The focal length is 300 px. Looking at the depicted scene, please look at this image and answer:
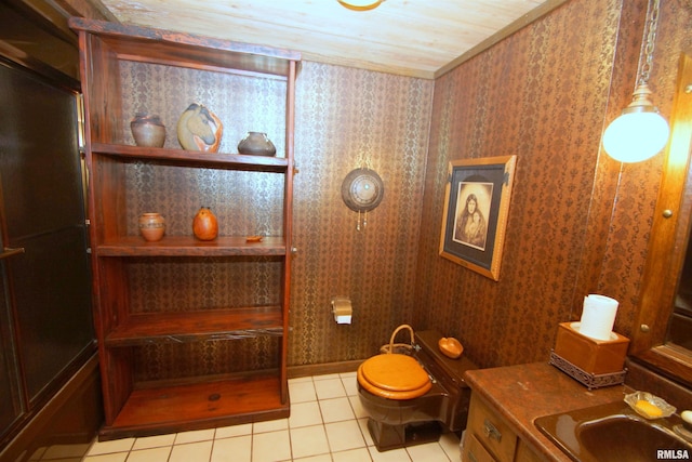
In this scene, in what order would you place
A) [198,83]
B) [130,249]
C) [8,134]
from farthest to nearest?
1. [198,83]
2. [130,249]
3. [8,134]

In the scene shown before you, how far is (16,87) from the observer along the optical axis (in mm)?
1248

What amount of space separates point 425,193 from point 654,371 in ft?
5.38

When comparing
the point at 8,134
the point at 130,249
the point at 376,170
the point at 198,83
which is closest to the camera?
the point at 8,134

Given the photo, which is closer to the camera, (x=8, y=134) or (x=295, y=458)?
(x=8, y=134)

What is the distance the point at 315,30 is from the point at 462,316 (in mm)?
1954

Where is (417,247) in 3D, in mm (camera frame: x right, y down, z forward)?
(591, 133, 2498)

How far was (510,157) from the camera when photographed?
61.7 inches

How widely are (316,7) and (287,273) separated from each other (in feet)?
4.73

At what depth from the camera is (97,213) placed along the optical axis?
5.29ft

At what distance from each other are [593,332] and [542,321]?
0.29 metres

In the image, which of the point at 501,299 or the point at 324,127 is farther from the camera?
the point at 324,127

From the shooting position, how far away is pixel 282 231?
218cm

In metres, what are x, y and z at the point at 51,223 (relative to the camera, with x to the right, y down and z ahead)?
(-1.42, -0.04, 1.46)

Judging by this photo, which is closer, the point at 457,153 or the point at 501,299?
the point at 501,299

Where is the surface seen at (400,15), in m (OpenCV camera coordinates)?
(0.28, -1.12, 1.58)

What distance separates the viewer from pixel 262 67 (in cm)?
188

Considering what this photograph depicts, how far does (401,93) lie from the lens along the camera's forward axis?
2.28 m

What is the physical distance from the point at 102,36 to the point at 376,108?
5.36 feet

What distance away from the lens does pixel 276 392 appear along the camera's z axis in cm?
213

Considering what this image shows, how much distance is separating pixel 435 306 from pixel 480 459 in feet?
3.73

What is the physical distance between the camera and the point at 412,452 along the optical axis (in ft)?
5.82

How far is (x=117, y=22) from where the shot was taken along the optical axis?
1784 millimetres
